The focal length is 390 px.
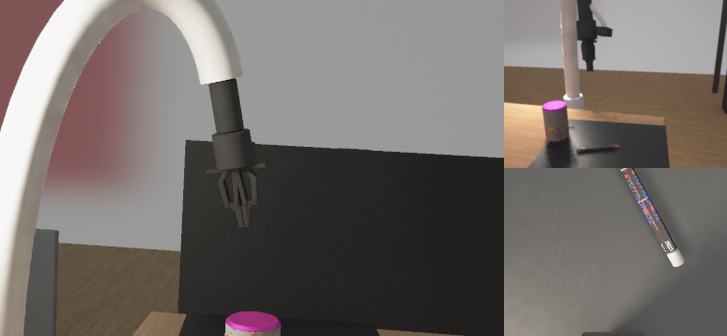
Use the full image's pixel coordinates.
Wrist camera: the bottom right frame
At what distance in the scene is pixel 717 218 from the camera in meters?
0.334

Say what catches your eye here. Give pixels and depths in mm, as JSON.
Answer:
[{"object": "pencil", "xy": [643, 198], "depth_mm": 310}]

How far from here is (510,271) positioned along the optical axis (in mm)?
307

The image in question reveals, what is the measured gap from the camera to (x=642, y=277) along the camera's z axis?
1.073 ft

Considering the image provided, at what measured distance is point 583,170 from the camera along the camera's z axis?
308 mm

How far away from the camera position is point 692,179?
32.6 cm

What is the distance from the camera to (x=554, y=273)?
31.3 cm

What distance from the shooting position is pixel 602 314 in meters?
0.324

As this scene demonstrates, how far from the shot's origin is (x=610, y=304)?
0.325 m
